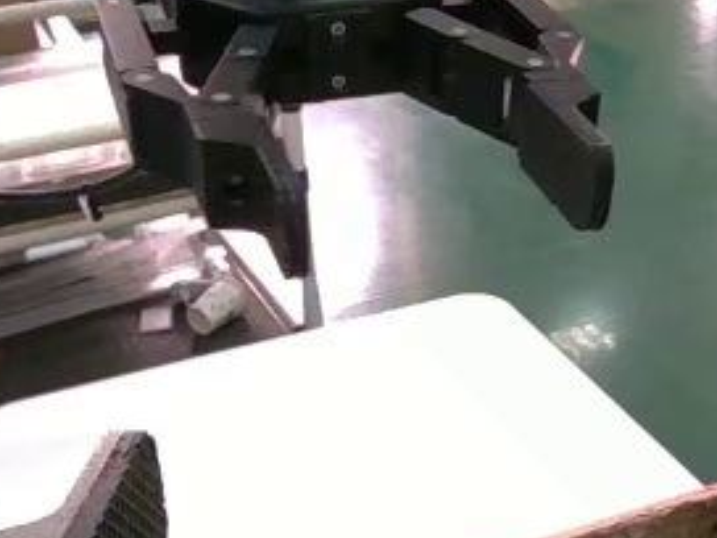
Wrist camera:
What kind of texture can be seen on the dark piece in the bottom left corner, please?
A ridged, grid-like texture
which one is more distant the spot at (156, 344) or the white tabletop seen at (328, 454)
The spot at (156, 344)
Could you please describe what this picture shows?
A black robotic gripper hangs over a bright white tabletop with a rounded corner, with a shiny green floor and a cluttered rack or shelf in the background.
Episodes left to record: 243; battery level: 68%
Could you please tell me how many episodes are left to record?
243 episodes
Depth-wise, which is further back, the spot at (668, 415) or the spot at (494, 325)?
The spot at (668, 415)
